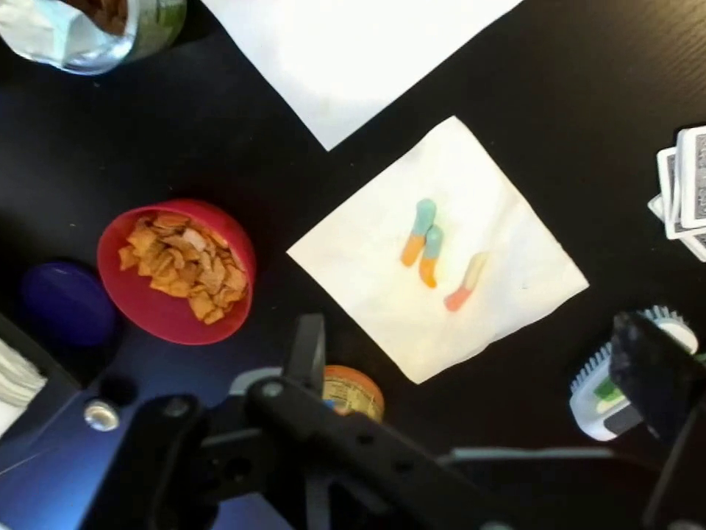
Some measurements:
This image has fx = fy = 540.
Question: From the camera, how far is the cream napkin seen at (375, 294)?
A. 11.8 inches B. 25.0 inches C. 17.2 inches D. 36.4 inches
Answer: C.

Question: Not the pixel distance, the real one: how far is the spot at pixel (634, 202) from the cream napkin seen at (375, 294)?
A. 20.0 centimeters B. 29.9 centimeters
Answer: A.

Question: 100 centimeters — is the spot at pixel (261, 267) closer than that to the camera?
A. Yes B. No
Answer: A.

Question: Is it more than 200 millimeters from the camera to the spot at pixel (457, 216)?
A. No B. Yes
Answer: B.

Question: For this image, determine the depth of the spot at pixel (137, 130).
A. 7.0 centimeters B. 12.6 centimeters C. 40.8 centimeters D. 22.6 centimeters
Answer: C.

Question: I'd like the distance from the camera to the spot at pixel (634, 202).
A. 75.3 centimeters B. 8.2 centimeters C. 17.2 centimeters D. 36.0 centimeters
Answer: D.

